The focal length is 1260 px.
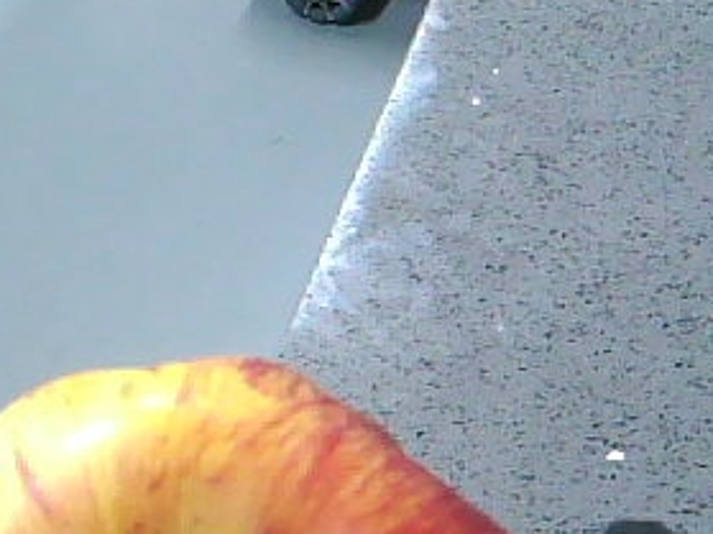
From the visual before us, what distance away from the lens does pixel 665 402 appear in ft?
1.481

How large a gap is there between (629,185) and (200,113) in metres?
1.425

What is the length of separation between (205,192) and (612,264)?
4.337 feet

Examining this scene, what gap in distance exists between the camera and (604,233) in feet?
1.665

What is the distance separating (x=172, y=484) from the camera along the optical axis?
0.339ft

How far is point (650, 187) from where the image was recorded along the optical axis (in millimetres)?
521

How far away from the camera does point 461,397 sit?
18.21 inches

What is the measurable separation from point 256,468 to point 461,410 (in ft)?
1.173

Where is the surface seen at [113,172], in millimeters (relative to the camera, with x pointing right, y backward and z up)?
(-357, -1830, 140)

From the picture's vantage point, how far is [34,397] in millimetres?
115

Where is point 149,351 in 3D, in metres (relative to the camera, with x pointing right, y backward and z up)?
(-0.263, -1.582, -0.107)

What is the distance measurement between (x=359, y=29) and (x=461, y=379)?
1565mm

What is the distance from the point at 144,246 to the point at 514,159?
123.2 cm

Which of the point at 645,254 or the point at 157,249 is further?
the point at 157,249

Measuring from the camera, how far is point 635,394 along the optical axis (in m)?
0.455

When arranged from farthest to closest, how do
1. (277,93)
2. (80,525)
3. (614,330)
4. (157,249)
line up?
1. (277,93)
2. (157,249)
3. (614,330)
4. (80,525)

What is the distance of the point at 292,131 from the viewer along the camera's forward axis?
1.841 m

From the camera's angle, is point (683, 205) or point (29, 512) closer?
point (29, 512)

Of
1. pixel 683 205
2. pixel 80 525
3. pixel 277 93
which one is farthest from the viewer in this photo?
pixel 277 93

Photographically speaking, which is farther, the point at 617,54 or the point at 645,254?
the point at 617,54

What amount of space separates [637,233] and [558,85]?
9.6cm

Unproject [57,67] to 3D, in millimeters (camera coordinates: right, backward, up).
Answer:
(-484, -2015, 324)

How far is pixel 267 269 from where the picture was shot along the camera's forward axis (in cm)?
166.4
